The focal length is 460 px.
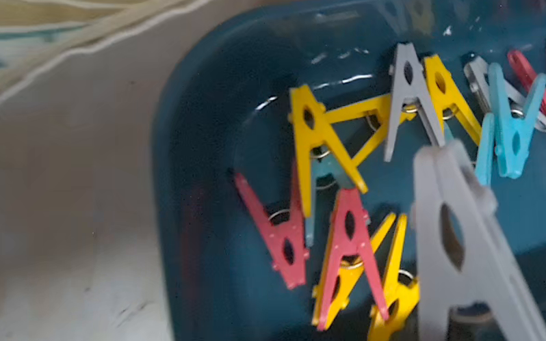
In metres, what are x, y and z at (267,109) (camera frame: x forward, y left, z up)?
(0.240, 0.001, 0.029)

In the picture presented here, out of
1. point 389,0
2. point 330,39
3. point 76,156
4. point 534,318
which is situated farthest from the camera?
point 76,156

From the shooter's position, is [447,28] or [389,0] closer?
[389,0]

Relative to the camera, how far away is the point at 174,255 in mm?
179

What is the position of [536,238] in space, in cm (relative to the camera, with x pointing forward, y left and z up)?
(22.4, -13.8, -3.6)

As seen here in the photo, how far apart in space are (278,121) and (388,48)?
0.065 m

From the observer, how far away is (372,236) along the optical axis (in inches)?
9.05

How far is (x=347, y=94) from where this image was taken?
0.783ft

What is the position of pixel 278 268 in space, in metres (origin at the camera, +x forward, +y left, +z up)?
(0.227, -0.006, -0.040)

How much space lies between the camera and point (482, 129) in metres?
0.214

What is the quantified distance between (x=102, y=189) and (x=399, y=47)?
0.151 metres

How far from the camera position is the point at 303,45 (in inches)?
8.09

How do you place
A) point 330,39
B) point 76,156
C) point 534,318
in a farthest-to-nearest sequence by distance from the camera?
point 76,156
point 330,39
point 534,318

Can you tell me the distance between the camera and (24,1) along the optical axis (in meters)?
0.149

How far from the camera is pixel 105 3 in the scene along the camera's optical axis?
15.7 centimetres

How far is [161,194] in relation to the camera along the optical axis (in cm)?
18.2

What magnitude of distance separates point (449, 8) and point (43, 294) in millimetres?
212

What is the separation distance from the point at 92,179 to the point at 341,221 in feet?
0.386

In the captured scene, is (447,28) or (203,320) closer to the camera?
(203,320)

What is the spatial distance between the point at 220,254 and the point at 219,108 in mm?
59

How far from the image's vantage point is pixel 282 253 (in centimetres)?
22.8
